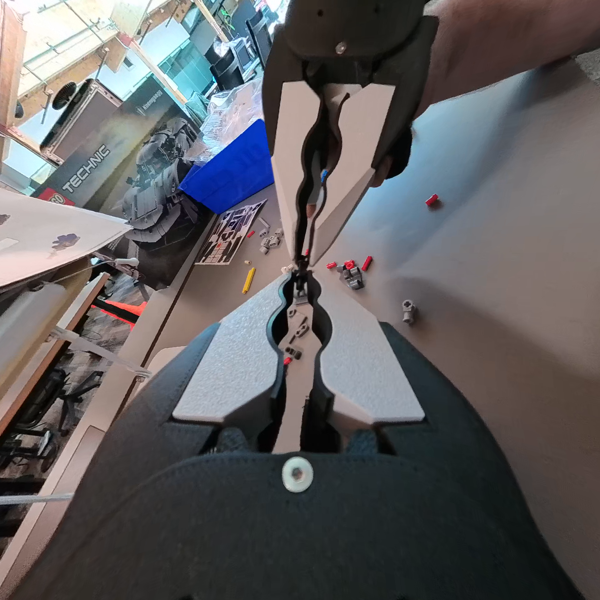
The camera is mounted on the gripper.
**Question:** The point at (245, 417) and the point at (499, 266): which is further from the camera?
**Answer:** The point at (499, 266)

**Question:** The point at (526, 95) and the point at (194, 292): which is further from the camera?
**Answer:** The point at (194, 292)

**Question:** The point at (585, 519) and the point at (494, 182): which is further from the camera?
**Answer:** The point at (494, 182)

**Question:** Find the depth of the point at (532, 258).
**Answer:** About 15.9 centimetres

